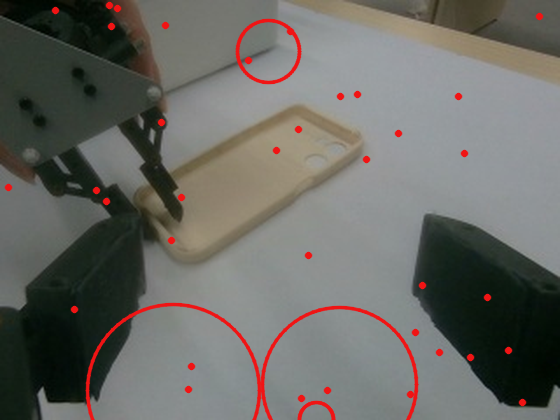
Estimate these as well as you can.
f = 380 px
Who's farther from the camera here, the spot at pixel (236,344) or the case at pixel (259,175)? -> case at pixel (259,175)
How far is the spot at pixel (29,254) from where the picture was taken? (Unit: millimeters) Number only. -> 243
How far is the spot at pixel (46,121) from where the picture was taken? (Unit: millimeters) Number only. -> 164
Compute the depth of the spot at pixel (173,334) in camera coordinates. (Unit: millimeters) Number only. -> 202
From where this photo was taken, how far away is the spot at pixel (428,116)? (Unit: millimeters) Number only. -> 329
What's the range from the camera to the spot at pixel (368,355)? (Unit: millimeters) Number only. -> 193
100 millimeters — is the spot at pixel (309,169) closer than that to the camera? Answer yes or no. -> No
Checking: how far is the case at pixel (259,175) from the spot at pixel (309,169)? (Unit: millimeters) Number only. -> 37
